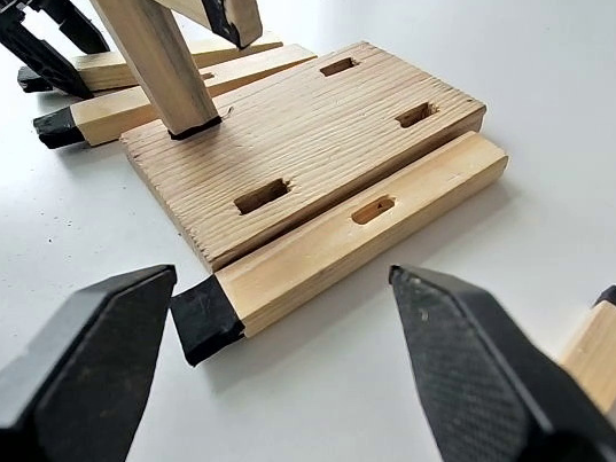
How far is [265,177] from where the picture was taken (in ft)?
0.651

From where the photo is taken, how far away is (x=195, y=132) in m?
0.228

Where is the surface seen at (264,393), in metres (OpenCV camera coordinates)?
(-0.020, 0.073, 0.151)

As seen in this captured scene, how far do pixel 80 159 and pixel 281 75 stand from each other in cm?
16.1

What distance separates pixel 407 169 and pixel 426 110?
0.057 m

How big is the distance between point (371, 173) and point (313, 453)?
0.468 feet

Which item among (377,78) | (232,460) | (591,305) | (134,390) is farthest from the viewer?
(377,78)

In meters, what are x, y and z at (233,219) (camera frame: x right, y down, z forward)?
(-0.039, -0.006, 0.181)

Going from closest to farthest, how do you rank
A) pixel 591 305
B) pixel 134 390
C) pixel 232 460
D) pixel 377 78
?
pixel 134 390, pixel 232 460, pixel 591 305, pixel 377 78

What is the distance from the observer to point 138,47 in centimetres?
19.4

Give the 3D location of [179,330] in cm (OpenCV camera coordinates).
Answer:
(-5.8, 4.5, 15.3)

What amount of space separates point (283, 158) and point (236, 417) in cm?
13.9

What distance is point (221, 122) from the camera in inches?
9.22

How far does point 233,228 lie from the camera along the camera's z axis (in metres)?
0.177

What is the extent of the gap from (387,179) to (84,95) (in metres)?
0.272

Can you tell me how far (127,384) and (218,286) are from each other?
0.093m

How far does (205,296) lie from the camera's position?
16.1 cm

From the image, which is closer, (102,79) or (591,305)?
(591,305)

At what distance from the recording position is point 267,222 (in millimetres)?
179

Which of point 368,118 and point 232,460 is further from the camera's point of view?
point 368,118

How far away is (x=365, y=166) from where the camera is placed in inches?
7.93

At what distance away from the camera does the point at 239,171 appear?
202 millimetres
